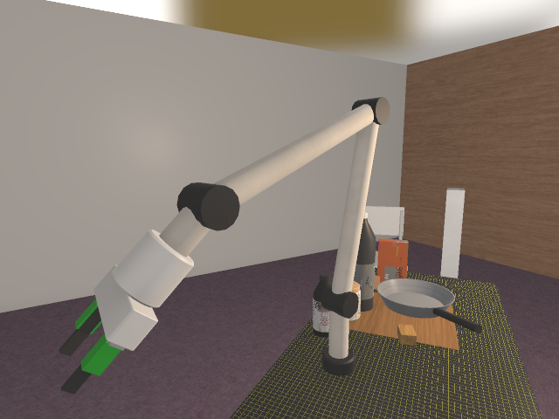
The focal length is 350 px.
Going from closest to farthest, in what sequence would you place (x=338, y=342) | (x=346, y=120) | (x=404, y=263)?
(x=346, y=120), (x=338, y=342), (x=404, y=263)

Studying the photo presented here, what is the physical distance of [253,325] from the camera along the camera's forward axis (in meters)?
2.647

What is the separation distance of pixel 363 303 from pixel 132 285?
2.760ft

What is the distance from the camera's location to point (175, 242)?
434 millimetres

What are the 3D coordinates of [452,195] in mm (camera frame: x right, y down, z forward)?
(1188, -93, 2386)

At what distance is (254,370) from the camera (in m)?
2.099

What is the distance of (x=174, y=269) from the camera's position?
0.424m

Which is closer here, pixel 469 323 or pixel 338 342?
pixel 338 342

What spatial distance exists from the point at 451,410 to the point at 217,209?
2.046 feet

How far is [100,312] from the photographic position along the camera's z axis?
423mm

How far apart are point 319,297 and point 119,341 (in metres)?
0.626

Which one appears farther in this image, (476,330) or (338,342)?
(476,330)

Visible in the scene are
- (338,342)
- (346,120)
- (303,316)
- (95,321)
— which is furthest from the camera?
(303,316)

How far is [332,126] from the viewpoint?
2.141 ft

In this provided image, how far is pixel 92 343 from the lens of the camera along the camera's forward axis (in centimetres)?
240.6

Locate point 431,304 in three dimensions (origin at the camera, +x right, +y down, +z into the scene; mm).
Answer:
(502, 312, 1140)

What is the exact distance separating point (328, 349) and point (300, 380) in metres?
0.097

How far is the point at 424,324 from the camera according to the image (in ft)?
3.337

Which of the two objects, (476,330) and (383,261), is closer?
(476,330)

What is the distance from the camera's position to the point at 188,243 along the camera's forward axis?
441 mm

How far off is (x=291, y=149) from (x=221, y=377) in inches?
73.36

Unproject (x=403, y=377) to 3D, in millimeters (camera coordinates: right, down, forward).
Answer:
(278, 379, 781)

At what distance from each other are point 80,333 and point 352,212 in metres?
0.550
